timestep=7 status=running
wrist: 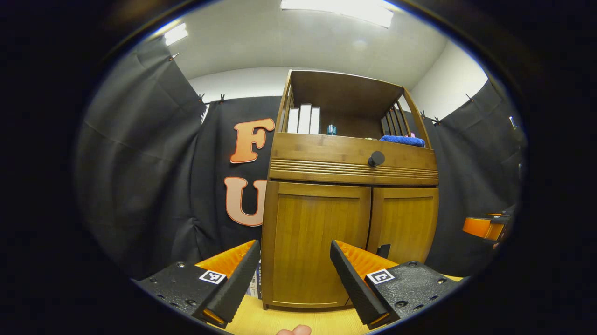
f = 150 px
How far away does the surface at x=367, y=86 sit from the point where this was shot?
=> About 57.4 cm
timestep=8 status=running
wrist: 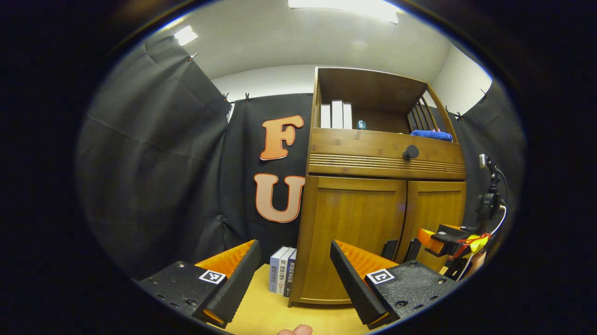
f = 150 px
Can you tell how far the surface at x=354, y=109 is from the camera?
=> About 80.0 cm
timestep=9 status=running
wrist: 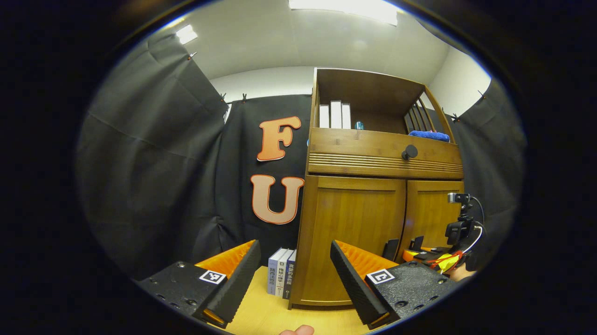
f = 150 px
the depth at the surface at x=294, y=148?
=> About 84.4 cm
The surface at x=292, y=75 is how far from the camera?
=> About 140.0 cm
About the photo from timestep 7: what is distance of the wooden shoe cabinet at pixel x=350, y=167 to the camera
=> About 37.9 cm
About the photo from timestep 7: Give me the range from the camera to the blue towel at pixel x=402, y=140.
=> About 42.2 cm
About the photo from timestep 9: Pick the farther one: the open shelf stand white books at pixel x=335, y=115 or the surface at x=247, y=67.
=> The surface at x=247, y=67
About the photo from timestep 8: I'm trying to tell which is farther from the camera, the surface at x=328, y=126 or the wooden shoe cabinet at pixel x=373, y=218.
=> The surface at x=328, y=126
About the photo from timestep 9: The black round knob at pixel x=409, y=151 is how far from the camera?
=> About 31.7 cm
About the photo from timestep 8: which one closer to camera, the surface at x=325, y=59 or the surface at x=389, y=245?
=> The surface at x=389, y=245
